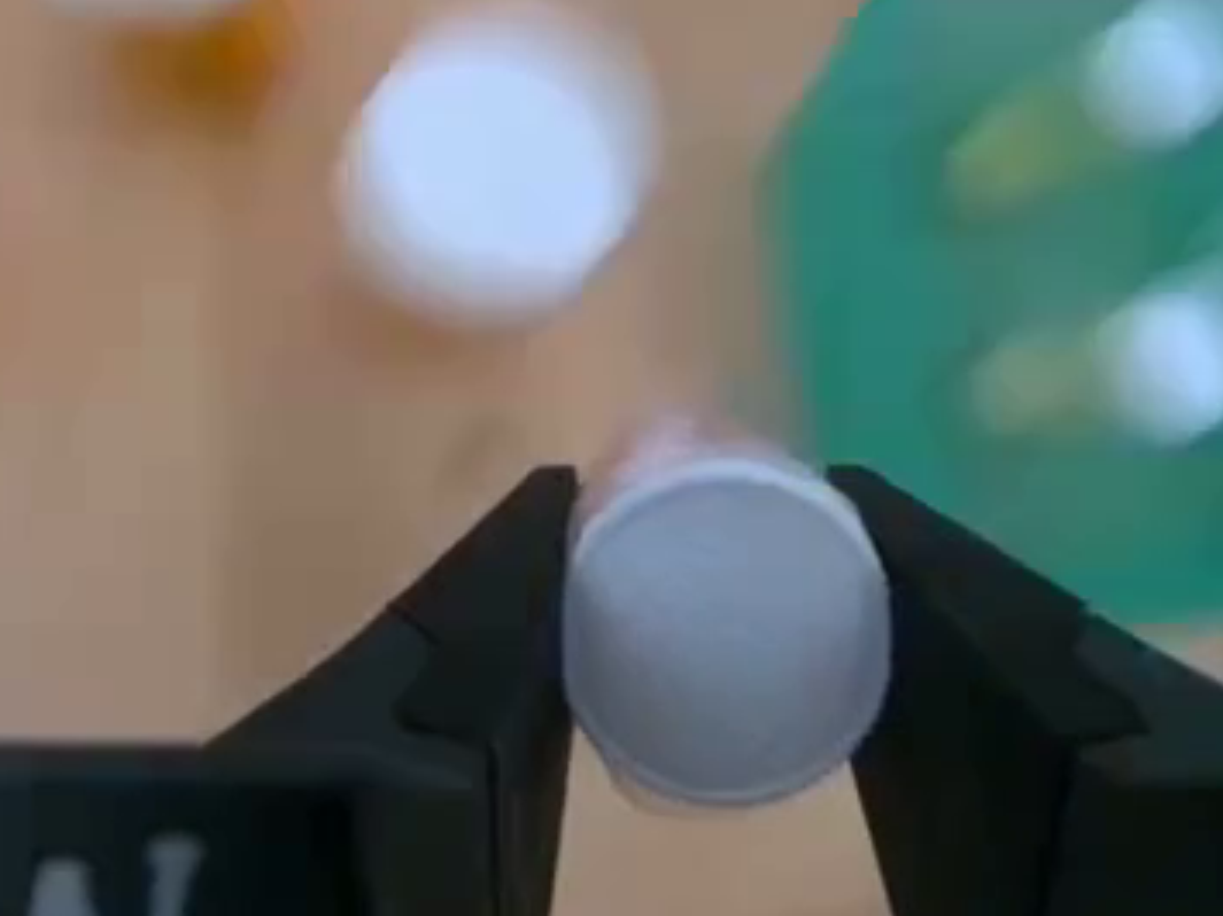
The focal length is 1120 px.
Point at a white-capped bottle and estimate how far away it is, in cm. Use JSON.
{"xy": [721, 625], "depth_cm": 8.4}
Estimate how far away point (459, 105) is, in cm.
16.0
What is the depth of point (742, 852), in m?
0.230
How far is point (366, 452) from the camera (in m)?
0.220
